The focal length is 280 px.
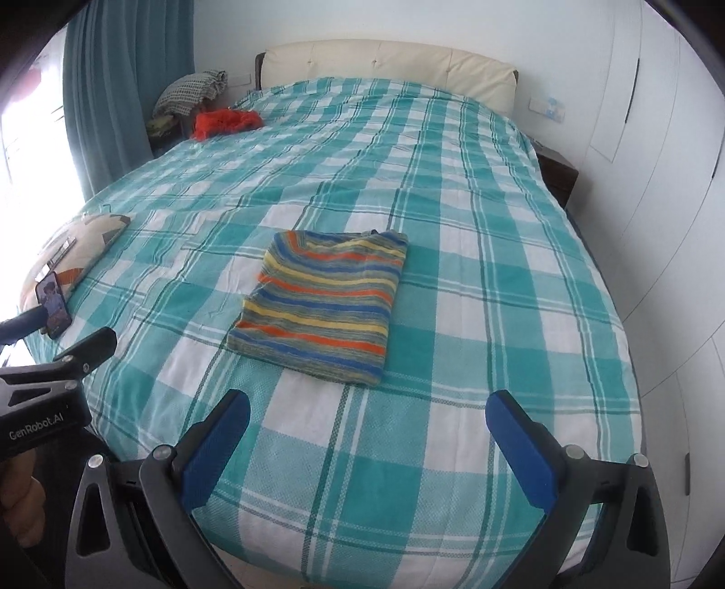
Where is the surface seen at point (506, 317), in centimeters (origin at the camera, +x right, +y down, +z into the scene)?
(21.0, 0.9, 38.1)

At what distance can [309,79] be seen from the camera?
1.276m

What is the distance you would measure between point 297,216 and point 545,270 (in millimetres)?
491

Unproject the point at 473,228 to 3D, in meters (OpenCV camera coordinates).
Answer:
(0.213, -0.165, 0.510)

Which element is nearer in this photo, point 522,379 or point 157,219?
point 522,379

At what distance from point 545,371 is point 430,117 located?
1275 millimetres

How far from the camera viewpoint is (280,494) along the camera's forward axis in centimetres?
22.4

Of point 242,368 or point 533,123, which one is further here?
point 533,123

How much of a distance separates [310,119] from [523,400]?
147.0cm

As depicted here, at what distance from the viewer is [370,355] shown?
1.049ft

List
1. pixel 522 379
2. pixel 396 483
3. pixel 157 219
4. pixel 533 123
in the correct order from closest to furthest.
pixel 396 483
pixel 522 379
pixel 157 219
pixel 533 123

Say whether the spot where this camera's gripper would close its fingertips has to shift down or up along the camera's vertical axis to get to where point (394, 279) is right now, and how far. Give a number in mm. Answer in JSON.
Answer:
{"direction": "up", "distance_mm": 81}

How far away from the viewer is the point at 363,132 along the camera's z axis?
1005 mm

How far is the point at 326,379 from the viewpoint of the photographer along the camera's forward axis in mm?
308

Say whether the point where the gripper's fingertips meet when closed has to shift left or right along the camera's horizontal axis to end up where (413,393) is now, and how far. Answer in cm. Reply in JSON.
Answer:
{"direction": "right", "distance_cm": 5.3}

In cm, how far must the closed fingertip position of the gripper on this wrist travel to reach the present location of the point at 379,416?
17.6

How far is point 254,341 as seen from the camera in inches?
12.69

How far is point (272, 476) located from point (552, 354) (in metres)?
0.395

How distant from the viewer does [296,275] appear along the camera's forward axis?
1.299ft

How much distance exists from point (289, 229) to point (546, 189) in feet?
2.800

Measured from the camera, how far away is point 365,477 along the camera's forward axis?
0.243 metres

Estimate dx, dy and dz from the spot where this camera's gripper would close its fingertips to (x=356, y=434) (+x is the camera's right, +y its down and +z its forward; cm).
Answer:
(-1.1, 9.3, 14.3)

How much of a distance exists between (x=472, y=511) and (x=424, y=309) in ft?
0.882

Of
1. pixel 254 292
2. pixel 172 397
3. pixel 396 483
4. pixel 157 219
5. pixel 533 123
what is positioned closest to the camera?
pixel 396 483

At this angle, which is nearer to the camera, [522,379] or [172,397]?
[172,397]

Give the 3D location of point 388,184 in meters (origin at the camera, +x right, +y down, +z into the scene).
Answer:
(0.051, -0.297, 0.602)

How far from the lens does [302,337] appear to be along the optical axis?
13.18 inches
